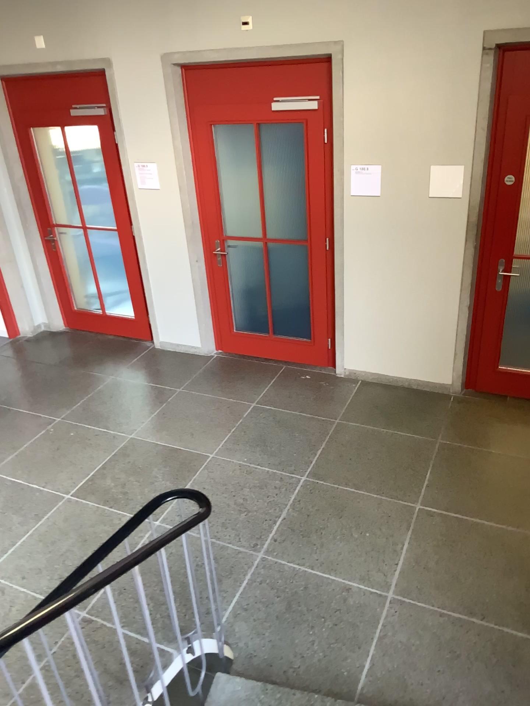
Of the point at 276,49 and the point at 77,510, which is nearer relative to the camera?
the point at 77,510

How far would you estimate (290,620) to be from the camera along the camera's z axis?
113 inches

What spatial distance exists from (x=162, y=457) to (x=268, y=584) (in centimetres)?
134

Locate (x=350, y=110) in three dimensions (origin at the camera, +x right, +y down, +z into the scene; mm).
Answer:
(562, -1601, 3895)

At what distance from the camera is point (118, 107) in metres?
4.64

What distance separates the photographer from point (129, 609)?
266 centimetres

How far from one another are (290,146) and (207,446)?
2.27 m

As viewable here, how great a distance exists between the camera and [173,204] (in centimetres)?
483

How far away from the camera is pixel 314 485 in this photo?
3.73 m

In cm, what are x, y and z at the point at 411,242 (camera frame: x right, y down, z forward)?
(103, -77, 416)

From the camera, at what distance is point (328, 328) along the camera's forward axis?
4797 millimetres

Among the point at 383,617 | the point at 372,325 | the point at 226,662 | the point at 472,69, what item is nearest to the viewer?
the point at 226,662

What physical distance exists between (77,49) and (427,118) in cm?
275

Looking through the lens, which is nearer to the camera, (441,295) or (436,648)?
(436,648)

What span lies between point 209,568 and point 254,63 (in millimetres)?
3358

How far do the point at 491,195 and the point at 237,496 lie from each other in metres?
2.55

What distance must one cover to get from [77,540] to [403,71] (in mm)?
3471

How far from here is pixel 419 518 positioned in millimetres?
3408

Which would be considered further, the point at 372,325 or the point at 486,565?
the point at 372,325

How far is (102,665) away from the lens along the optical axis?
245 cm

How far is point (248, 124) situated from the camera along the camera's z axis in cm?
430

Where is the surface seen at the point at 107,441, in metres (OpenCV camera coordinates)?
(-1.16, 0.66, 4.29)

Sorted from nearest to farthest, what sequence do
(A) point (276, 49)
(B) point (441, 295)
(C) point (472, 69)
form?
(C) point (472, 69), (A) point (276, 49), (B) point (441, 295)
